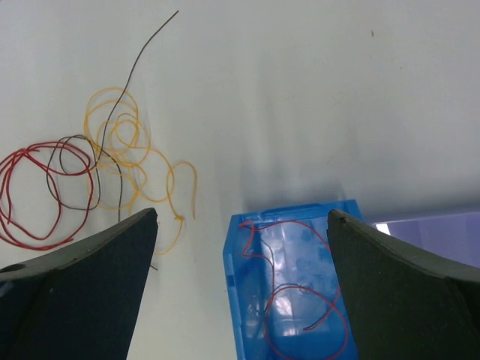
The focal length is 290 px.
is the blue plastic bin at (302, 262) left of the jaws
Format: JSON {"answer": false}
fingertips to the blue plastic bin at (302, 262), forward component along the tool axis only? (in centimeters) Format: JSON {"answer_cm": 8.6}
